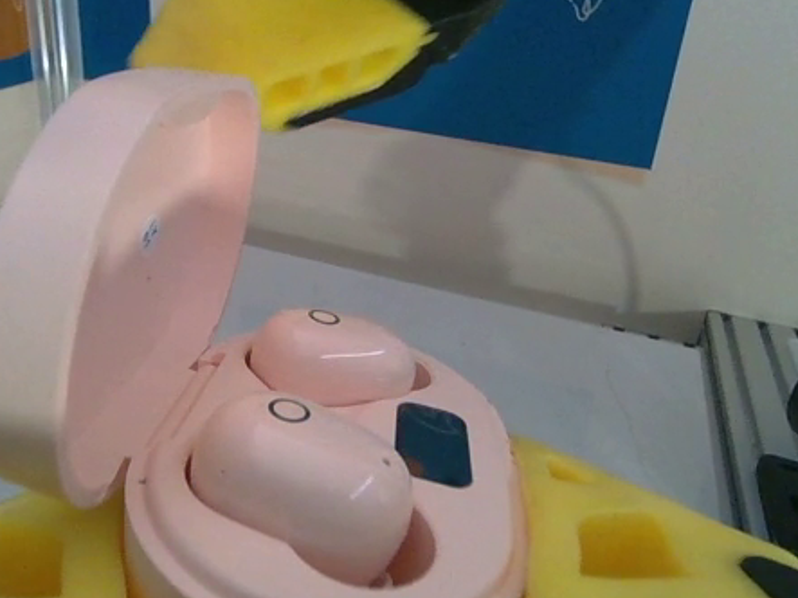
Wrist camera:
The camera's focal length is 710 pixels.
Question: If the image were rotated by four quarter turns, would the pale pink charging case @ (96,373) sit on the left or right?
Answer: left

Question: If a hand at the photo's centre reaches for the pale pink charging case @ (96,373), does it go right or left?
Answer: left

